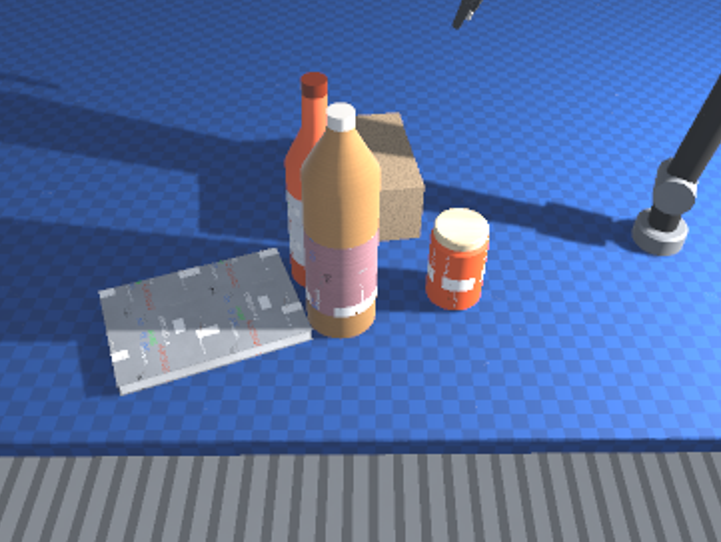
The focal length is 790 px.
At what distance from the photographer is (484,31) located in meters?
1.571

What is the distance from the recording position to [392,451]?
91.1cm

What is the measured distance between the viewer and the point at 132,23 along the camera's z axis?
1.559m

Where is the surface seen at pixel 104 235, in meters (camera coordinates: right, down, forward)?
(-0.357, -0.052, 1.127)

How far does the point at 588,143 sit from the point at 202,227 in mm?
650

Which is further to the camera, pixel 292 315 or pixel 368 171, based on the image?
pixel 292 315

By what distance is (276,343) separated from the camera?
3.210 feet

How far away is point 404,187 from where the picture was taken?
1.060 meters

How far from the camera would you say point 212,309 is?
3.304ft

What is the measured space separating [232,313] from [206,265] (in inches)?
3.74

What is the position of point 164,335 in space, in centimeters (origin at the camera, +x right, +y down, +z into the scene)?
(-23.5, 7.6, 97.7)

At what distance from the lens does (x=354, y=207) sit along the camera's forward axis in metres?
0.848

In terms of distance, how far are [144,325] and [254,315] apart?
0.432 ft

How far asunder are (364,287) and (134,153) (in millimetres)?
521

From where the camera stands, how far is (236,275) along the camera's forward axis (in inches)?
41.30
